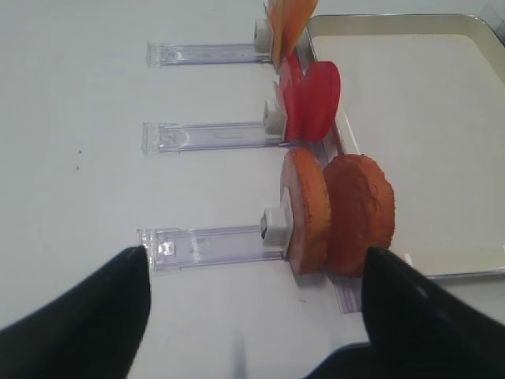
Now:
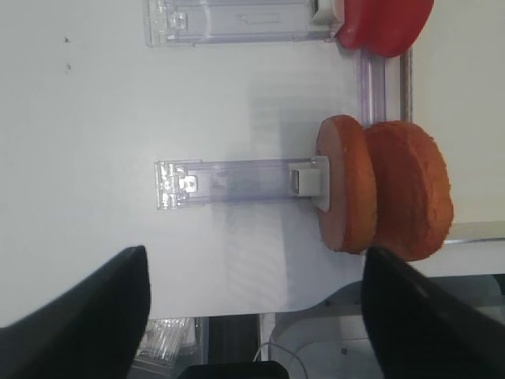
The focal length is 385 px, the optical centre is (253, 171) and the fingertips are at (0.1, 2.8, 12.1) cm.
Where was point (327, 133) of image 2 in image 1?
[286, 167]
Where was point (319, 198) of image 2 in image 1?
[285, 234]
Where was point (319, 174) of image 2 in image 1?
[284, 210]
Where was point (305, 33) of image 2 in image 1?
[263, 141]
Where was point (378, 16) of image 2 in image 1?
[307, 101]
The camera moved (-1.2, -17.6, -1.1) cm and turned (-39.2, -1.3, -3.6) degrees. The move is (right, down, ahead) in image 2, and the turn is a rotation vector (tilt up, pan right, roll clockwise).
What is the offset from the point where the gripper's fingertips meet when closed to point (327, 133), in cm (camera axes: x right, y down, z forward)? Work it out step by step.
Match in image 1: (286, 167)
Lens distortion: small
Corrected for the turn = (286, 167) rotated by (39.2, 1.3, 3.6) degrees = (317, -146)
Disparity in y = -146 - 133 = -279 px
Pixels from centre = -146 - 171 = -317 px
Depth = (focal length * move down - pixels from centre * move ahead) / disparity = (385 * (-17.6) - (-317) * (-1.1)) / (-279) = (-6776 - 348.7) / (-279) = -7124.7 / (-279) = 25.5 cm
Right of the camera = (x - centre x) * depth / focal length = (327 - 253) * 25.5 / 385 = 4.9 cm
Down from the camera = (y - centre y) * depth / focal length = (133 - 171) * 25.5 / 385 = -2.5 cm
Offset = (right, down, depth) - fingertips = (4.9, -2.5, 25.5) - (0.1, 2.8, 12.1) = (4.8, -5.3, 13.4) cm
Between the fingers? no
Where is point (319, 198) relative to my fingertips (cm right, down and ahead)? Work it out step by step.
Match in image 1: (285, 234)
Lens distortion: small
Corrected for the turn = (285, 234) rotated by (39.2, 1.3, 3.6) degrees = (304, -48)
Disparity in y = -48 - 198 = -246 px
Pixels from centre = -48 - 171 = -219 px
Depth = (focal length * move down - pixels from centre * move ahead) / disparity = (385 * (-17.6) - (-219) * (-1.1)) / (-246) = (-6776 - 240.9) / (-246) = -7016.9 / (-246) = 28.5 cm
Right of the camera = (x - centre x) * depth / focal length = (319 - 253) * 28.5 / 385 = 4.9 cm
Down from the camera = (y - centre y) * depth / focal length = (198 - 171) * 28.5 / 385 = 2.0 cm
Offset = (right, down, depth) - fingertips = (4.9, 2.0, 28.5) - (0.1, 2.8, 12.1) = (4.8, -0.8, 16.4) cm
Between the fingers? no
